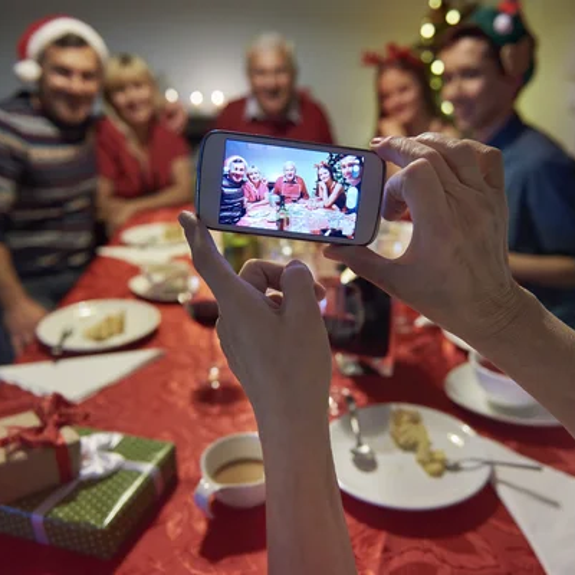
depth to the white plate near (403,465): 979 mm
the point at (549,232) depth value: 1590 mm
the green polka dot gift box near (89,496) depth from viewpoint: 861 mm
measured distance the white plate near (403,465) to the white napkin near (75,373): 565 mm
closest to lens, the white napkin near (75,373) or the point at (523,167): The white napkin near (75,373)
